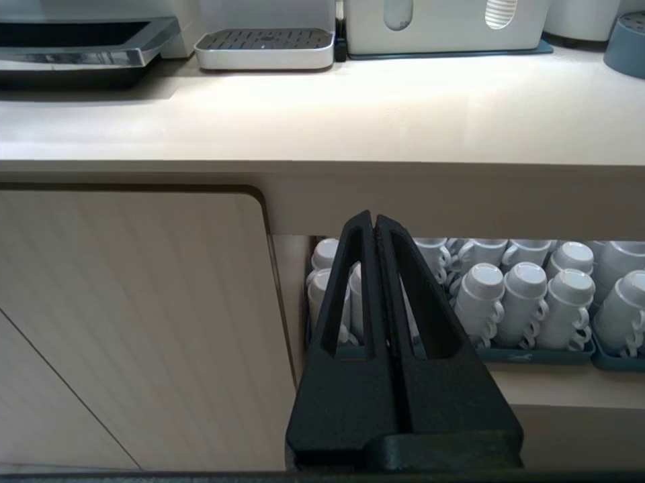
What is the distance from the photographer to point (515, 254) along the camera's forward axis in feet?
2.542

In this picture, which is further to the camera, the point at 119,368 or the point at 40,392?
the point at 40,392

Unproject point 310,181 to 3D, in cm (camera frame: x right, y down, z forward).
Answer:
(-1.2, -6.2, 45.6)

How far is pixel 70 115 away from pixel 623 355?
0.961 metres

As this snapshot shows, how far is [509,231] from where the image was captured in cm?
47.5

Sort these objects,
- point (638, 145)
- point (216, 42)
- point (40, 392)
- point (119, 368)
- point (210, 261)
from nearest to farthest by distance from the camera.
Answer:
point (638, 145)
point (210, 261)
point (216, 42)
point (119, 368)
point (40, 392)

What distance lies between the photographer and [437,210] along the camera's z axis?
46.4 cm

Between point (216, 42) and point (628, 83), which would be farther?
point (216, 42)

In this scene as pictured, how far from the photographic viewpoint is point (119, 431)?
3.004 feet

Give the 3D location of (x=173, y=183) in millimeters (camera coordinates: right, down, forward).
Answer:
(-157, -61, 468)

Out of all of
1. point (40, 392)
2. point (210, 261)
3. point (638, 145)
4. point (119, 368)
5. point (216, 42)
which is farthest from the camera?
point (40, 392)

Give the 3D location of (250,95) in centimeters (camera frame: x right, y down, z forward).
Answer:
(-8.9, -18.3, 55.5)

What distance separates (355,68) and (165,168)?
310 millimetres

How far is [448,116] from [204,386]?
0.580m

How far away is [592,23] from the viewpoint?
0.608 meters

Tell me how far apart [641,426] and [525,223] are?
2.006 ft

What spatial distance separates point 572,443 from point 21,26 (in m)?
1.179

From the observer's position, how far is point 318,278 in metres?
0.753

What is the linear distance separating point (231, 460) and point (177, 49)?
2.747ft

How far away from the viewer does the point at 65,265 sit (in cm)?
55.9

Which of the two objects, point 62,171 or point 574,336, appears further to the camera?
point 574,336

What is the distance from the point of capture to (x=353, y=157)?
0.433 metres

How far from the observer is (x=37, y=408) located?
87.6 cm
